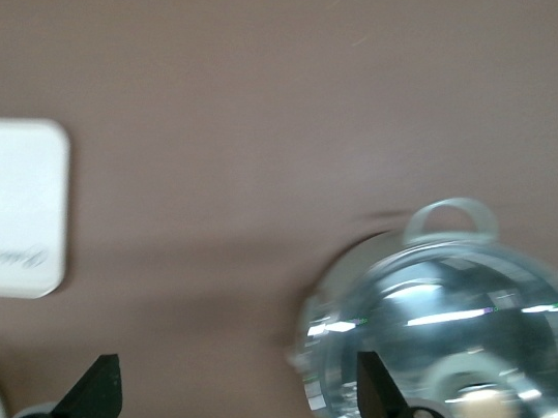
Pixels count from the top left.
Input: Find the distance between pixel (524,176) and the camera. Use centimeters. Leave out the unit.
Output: 47.2
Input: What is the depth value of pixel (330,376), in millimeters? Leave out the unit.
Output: 370
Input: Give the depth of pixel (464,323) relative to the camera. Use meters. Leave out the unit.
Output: 0.442
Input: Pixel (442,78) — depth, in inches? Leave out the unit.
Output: 18.7
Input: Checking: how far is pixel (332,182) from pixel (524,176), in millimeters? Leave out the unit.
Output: 221
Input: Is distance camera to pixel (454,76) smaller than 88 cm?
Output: yep
